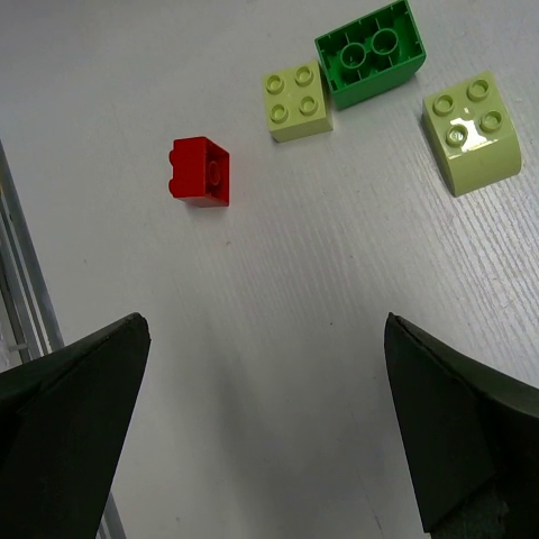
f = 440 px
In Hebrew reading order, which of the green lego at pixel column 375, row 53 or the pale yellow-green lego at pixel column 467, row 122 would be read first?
The pale yellow-green lego.

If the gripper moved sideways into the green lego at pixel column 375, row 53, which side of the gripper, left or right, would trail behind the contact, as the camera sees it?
Left.

